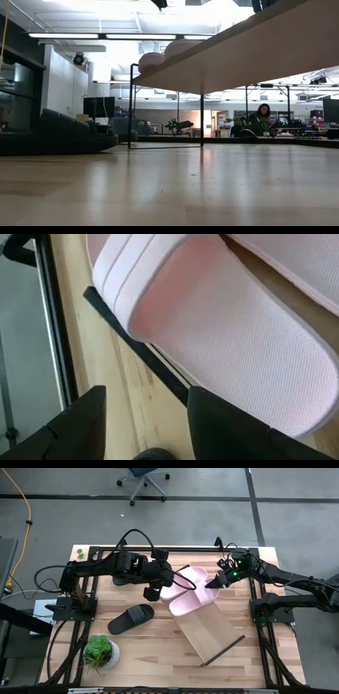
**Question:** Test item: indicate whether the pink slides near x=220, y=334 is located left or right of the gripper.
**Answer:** Right

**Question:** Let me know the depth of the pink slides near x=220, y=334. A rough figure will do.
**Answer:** 25 cm

